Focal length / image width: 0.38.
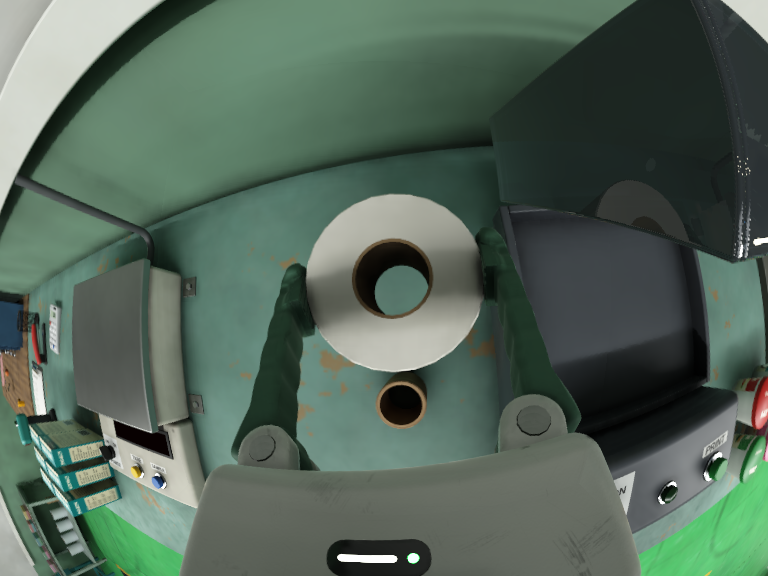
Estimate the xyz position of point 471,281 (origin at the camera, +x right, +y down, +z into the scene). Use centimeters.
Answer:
(4.6, -0.3, 14.7)

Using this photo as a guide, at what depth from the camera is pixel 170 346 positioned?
13.31 inches

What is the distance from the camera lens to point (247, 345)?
34.9 cm

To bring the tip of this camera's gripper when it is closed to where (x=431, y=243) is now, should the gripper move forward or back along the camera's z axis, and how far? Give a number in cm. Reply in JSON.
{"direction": "back", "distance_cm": 2.3}

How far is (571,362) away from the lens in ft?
0.683

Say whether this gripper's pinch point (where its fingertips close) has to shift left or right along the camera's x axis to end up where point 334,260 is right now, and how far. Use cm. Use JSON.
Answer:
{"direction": "left", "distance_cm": 3.3}

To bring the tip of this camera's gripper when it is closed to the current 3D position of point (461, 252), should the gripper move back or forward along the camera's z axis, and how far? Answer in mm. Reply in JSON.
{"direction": "back", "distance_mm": 26}

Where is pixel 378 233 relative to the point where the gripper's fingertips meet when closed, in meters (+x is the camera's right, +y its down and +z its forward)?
(-0.008, -0.018, -0.018)

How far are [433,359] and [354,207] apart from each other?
0.095m

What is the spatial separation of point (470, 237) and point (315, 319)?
3.78 inches

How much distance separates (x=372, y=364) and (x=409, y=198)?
0.094m

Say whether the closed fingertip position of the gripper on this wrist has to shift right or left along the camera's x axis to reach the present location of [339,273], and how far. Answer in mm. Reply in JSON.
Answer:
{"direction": "left", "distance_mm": 30}

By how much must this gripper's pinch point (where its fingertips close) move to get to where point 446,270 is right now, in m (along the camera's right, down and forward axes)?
(0.028, 0.003, -0.027)

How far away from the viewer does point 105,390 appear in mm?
284

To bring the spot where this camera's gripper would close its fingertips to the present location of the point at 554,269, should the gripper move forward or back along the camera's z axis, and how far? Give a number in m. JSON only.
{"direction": "forward", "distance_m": 0.046}

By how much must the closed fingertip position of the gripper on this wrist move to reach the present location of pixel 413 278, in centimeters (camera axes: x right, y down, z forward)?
(2.8, 0.1, 15.3)

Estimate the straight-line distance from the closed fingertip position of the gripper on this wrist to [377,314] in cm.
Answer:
3.7

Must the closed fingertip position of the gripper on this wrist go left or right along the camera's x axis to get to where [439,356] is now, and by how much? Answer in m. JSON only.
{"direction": "right", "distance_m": 0.023}

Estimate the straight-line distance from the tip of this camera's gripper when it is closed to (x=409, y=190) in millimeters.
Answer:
205

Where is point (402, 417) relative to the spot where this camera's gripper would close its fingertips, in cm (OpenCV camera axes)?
(1.4, 14.4, 9.9)
